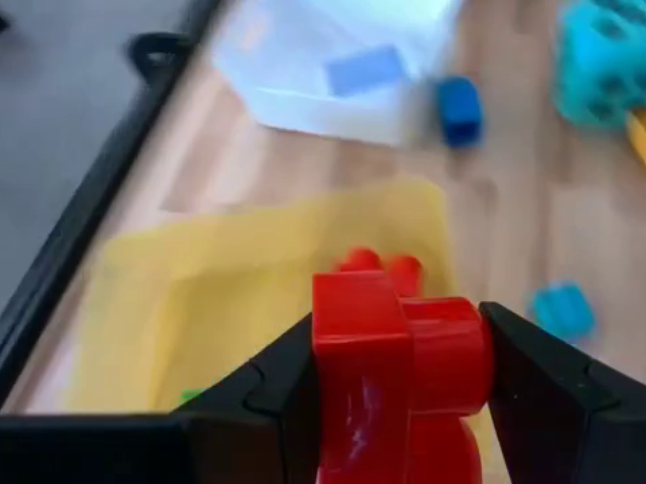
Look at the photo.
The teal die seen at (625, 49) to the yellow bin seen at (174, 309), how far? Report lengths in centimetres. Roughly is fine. Straight line: 40 cm.
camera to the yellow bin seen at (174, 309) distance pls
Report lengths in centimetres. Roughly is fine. The yellow bin seen at (174, 309) sits about 38 cm away.
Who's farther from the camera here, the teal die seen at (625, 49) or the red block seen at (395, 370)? It would be the teal die.
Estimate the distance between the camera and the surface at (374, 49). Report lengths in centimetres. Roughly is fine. I'd estimate 46 cm.
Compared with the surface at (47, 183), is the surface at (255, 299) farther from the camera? no
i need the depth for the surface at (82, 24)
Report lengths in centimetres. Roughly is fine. Approximately 260 cm.
